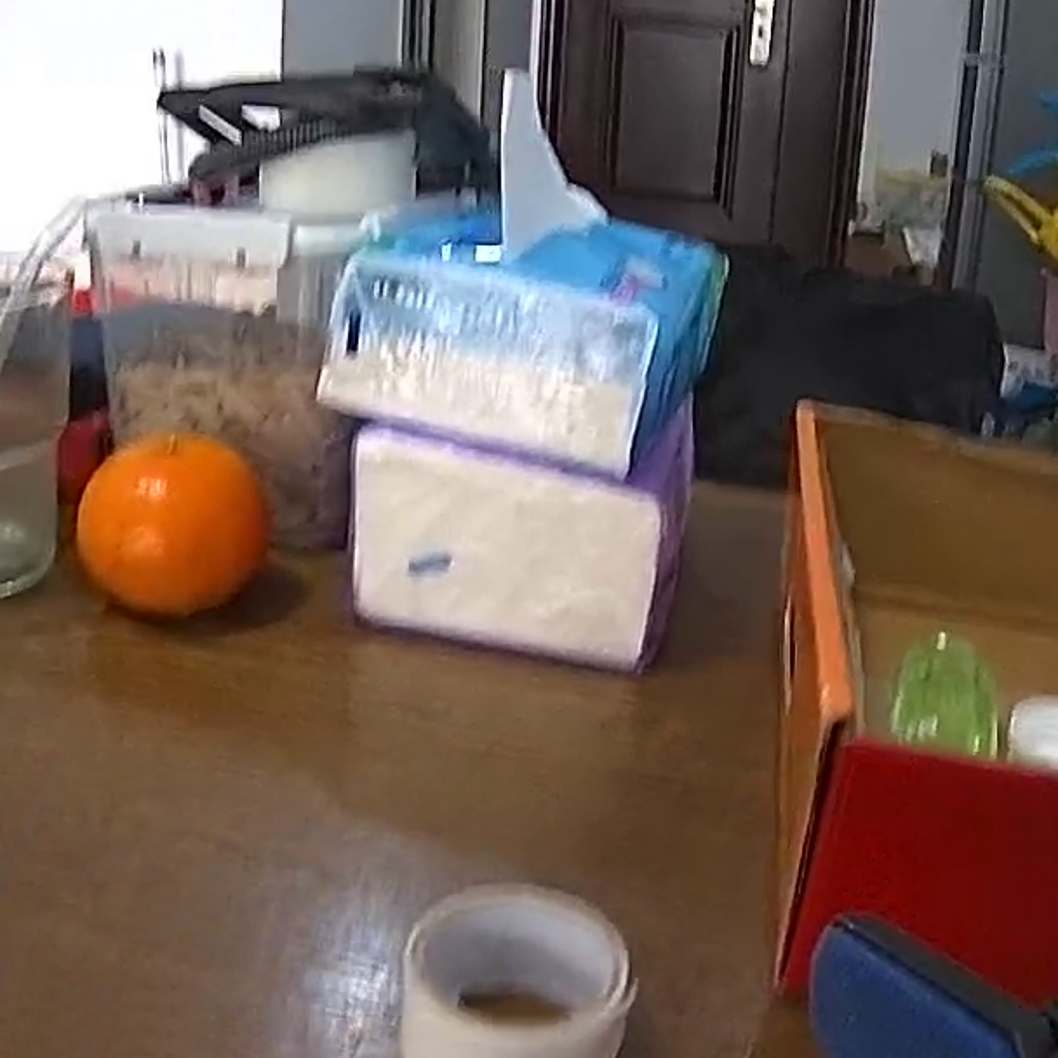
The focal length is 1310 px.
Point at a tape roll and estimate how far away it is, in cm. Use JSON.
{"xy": [519, 942], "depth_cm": 26.5}
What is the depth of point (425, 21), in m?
3.496
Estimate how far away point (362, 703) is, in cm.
38.8
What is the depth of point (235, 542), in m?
0.422
